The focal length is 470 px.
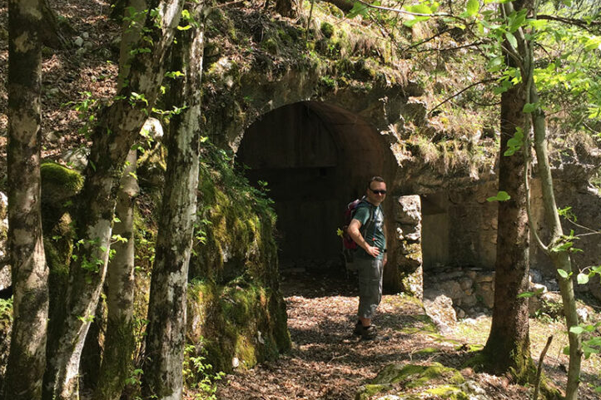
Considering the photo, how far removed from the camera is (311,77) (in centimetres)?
693

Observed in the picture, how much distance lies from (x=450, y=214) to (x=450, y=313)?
111 inches

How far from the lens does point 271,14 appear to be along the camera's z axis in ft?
22.6

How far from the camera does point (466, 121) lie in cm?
934

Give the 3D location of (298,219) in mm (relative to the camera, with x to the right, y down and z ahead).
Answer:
(-52, 492, 11596)

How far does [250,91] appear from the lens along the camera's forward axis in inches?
243

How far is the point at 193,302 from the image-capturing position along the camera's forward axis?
413cm

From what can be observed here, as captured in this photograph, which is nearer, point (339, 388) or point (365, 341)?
point (339, 388)

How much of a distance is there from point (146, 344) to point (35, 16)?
6.84ft

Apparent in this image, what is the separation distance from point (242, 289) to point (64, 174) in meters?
2.27

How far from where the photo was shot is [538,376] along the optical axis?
2516 millimetres

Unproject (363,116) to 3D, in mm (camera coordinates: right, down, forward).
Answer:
(1066, -1412, 7985)

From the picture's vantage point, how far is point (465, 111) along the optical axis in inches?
378

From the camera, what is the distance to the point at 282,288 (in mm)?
9015

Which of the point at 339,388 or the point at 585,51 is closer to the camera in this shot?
the point at 585,51

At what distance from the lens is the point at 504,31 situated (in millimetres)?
2051

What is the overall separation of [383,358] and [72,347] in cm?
359

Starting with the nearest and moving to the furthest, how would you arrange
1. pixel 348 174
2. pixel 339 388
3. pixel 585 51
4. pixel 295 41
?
pixel 585 51
pixel 339 388
pixel 295 41
pixel 348 174

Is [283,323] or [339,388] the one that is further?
[283,323]

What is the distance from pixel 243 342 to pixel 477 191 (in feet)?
28.0

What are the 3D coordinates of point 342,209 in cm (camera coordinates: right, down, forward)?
(93, 20, 1041)

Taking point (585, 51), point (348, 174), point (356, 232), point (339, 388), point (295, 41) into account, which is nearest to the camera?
point (585, 51)

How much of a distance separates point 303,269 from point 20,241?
8377 millimetres
